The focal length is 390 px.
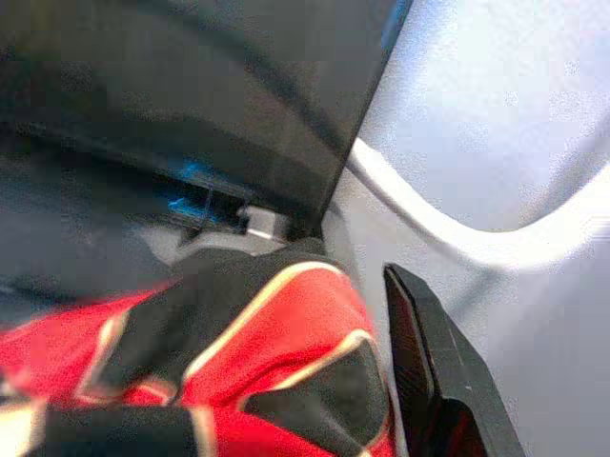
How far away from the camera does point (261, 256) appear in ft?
0.362

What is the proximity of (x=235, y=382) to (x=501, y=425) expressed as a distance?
5.1cm

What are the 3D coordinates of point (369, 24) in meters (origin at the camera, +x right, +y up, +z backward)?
(0.029, 0.090, -0.177)

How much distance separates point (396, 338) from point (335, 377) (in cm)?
1.8

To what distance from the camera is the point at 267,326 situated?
3.61 inches

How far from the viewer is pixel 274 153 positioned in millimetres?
210

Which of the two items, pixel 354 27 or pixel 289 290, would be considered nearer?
pixel 289 290

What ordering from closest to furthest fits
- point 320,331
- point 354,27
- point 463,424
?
point 463,424
point 320,331
point 354,27

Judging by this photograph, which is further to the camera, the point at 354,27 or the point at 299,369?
the point at 354,27

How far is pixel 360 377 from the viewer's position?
0.270 ft

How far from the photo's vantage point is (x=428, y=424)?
0.071m

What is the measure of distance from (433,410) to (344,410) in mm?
18

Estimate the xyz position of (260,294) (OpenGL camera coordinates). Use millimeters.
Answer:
(-11, -19, -98)

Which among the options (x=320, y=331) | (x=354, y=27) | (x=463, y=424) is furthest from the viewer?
(x=354, y=27)

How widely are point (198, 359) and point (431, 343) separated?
0.052 m

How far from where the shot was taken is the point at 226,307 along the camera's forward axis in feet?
0.319

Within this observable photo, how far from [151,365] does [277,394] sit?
0.033m

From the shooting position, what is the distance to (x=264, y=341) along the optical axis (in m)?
0.089

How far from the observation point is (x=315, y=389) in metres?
0.079

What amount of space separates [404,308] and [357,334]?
12 millimetres

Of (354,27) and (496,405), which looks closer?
(496,405)

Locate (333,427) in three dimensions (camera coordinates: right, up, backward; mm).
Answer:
(5, -39, -72)

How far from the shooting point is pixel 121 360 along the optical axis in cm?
9.0
